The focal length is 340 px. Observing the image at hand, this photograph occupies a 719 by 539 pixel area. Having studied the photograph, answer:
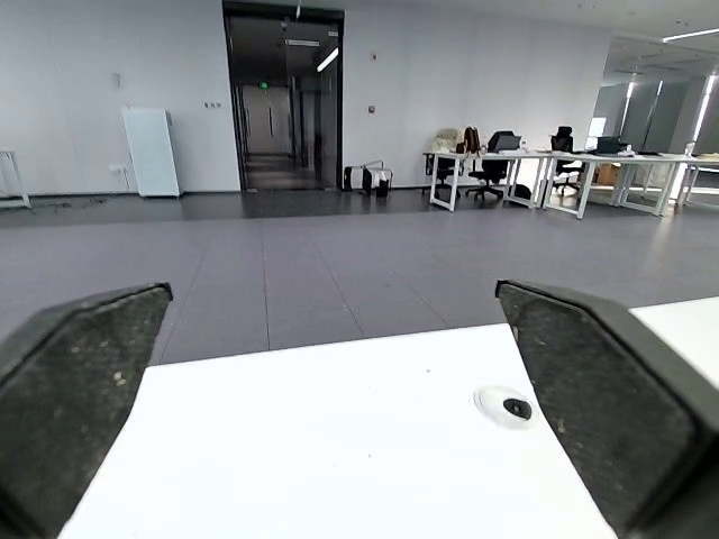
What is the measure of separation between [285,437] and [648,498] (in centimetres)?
32.1

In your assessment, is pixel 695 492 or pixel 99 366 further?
pixel 99 366

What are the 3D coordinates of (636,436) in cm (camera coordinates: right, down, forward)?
(4.5, 2.4, 5.4)

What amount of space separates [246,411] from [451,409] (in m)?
0.22

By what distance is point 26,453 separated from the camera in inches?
2.06

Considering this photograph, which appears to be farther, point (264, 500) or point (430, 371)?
point (430, 371)

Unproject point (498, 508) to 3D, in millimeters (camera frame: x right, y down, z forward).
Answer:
(111, 177, 267)

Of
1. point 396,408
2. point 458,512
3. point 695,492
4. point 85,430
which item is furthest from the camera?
point 396,408

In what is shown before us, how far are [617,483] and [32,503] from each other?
0.10 meters

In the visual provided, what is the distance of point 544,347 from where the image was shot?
0.254 ft

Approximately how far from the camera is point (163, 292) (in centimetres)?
9.4

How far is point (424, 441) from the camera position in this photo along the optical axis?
0.33 meters

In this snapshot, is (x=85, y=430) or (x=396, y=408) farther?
(x=396, y=408)

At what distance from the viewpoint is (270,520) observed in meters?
0.25

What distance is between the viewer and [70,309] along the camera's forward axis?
65mm

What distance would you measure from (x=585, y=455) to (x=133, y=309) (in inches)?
4.04

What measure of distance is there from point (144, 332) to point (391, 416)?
0.31 meters

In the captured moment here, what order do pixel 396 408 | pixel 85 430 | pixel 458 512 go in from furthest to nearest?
1. pixel 396 408
2. pixel 458 512
3. pixel 85 430

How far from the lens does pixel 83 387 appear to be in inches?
2.61

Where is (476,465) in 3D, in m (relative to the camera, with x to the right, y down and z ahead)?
(0.107, 0.163, 0.304)

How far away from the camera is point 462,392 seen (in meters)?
0.40

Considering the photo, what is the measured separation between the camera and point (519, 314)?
8.6 centimetres
